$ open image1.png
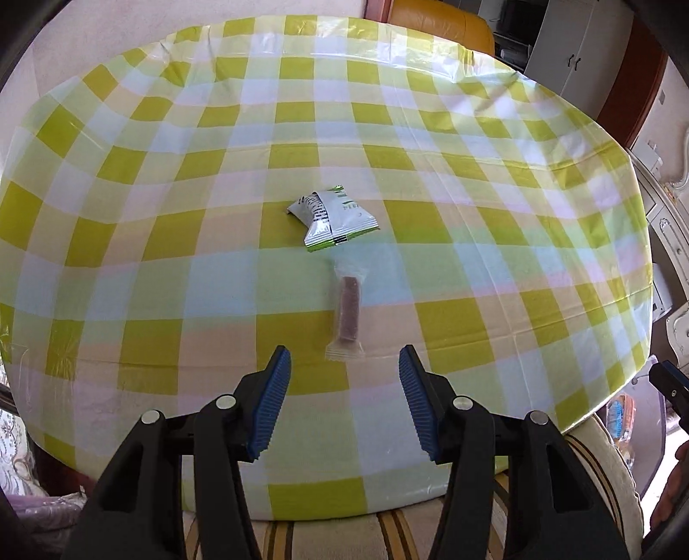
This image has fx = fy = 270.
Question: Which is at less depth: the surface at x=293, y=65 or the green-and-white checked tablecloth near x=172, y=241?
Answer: The green-and-white checked tablecloth near x=172, y=241.

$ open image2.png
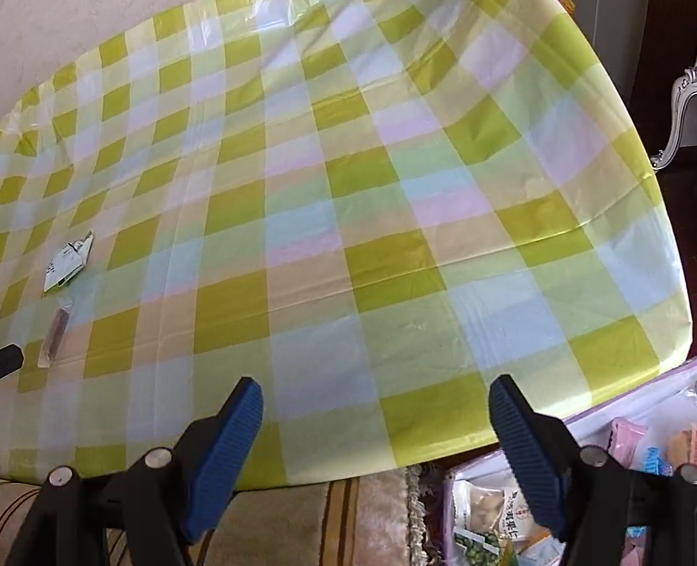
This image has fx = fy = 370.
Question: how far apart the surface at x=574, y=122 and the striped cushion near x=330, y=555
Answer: Approx. 12.3 in.

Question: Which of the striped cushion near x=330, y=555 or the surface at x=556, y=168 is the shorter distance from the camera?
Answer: The striped cushion near x=330, y=555.

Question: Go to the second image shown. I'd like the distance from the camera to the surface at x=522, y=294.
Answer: Approx. 8.3 in.

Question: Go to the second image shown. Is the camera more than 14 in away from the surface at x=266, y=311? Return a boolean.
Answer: False

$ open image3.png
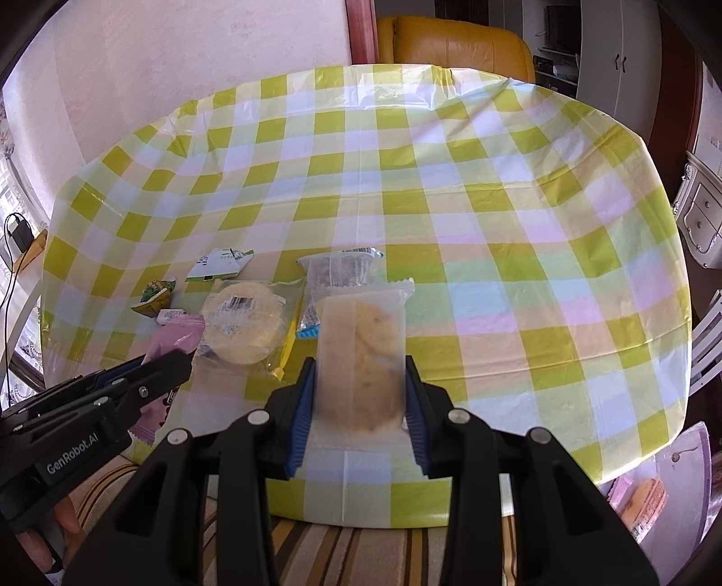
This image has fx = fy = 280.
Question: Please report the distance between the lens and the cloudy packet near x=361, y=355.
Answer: Approx. 4.4 in.

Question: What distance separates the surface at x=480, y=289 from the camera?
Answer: Approx. 9.4 in.

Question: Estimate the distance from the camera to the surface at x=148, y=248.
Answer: Approx. 13.5 in.

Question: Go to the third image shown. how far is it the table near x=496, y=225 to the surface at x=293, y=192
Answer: Approx. 11.0 in.

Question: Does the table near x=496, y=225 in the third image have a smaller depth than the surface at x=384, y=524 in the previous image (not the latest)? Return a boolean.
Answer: False

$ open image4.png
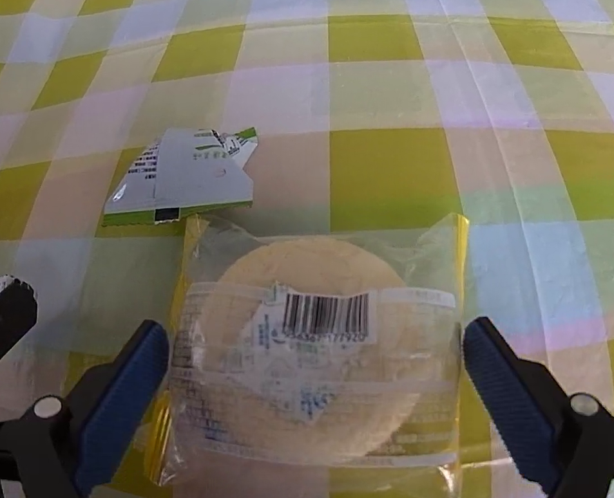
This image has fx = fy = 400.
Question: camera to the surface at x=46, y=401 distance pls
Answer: Approx. 2.7 in.

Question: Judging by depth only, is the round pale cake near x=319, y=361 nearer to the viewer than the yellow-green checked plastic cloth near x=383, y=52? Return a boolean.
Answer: True

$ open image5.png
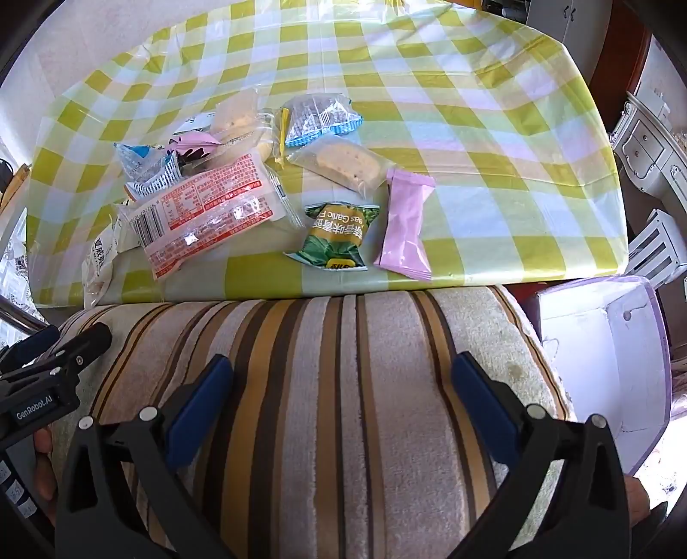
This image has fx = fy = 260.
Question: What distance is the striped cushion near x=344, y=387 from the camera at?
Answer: Approx. 3.8 in.

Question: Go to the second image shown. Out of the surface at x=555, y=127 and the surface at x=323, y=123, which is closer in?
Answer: The surface at x=555, y=127.

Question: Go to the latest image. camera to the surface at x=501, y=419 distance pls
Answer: Approx. 2.4 in.

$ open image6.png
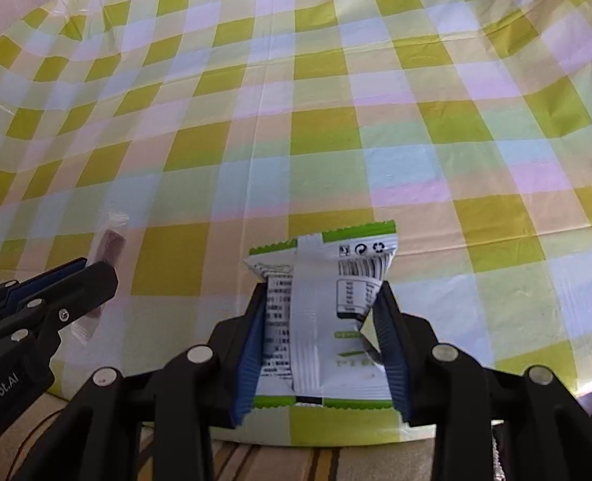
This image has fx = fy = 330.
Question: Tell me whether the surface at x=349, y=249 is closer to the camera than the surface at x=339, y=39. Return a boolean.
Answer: True

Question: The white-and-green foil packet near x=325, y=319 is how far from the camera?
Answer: Approx. 3.9 in.

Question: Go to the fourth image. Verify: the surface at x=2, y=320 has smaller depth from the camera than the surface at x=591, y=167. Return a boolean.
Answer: True

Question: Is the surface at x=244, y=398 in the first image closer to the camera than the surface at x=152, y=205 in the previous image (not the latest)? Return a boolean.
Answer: True

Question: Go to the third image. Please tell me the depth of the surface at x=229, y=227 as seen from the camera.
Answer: Approx. 13.5 in.

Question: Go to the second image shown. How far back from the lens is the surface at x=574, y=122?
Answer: Approx. 8.7 in.

